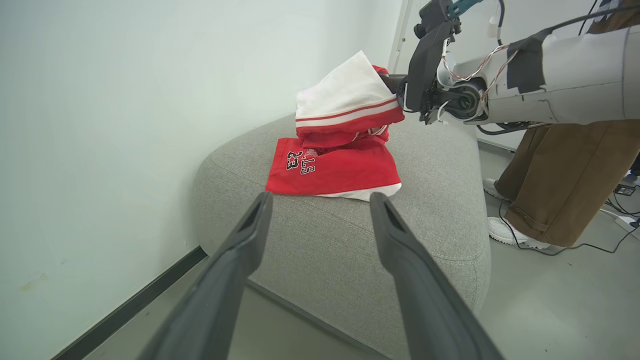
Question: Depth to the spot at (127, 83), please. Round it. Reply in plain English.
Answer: I'd say 34 cm.

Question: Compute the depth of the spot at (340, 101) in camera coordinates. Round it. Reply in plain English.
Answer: Roughly 34 cm from the viewpoint.

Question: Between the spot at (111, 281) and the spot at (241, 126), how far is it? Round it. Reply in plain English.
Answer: My estimate is 41 cm.

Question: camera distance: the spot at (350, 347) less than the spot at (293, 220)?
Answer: No.

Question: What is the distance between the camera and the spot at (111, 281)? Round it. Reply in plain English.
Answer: I'd estimate 43 cm.

